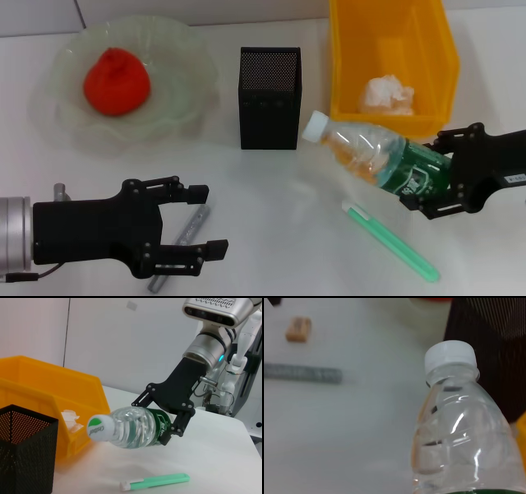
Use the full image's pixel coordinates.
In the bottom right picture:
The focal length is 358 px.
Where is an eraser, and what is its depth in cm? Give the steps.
Position in the image: (298, 329)
Opposite edges: (287, 328), (310, 330)
Size in pixels = √((310 - 287)² + (330 - 328)²) = 23 px
True size ≈ 2.5 cm
Depth = focal length · true size / size in pixels = 358 · 2.5 / 23 = 38.9 cm
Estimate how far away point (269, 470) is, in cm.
29.0
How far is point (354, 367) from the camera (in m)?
0.383
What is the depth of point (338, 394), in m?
0.354
